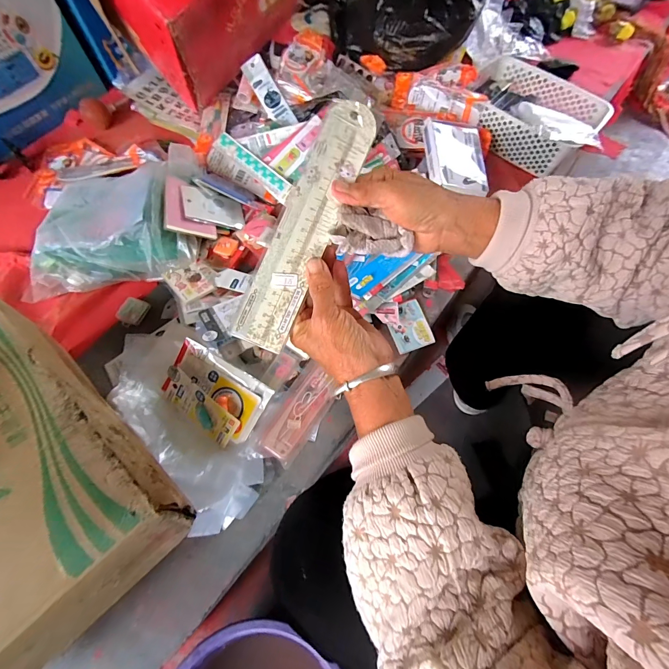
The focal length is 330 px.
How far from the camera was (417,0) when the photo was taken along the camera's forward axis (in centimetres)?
72.6

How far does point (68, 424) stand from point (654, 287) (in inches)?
22.44

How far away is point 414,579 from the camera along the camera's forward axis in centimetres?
18.6

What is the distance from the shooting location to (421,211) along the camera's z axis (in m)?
0.279

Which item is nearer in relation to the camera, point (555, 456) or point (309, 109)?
point (555, 456)

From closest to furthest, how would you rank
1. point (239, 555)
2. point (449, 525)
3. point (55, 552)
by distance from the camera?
point (449, 525), point (55, 552), point (239, 555)

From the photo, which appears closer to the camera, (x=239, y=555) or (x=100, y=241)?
(x=239, y=555)

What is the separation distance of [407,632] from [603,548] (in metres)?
0.116

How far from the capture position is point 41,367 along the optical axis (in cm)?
38.8

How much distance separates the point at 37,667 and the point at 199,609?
6.47 inches

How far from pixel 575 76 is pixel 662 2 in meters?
0.561

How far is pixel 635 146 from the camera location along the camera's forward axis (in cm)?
108.8

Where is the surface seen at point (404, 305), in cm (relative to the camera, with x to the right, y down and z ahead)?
(13.0, -5.3, 60.6)

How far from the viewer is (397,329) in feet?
1.926

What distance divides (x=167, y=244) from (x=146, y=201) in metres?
0.078

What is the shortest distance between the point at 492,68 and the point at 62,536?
3.774 feet

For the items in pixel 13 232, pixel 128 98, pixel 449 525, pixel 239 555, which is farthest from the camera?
pixel 128 98

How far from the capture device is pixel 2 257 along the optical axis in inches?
25.36

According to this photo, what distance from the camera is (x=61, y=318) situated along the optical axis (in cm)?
58.8

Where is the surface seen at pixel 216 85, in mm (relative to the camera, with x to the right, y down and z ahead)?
(-271, -570, 751)

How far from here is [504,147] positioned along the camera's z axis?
0.748 m

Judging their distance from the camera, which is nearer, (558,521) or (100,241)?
(558,521)

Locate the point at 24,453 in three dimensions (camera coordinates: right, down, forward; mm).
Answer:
(-316, 121, 334)
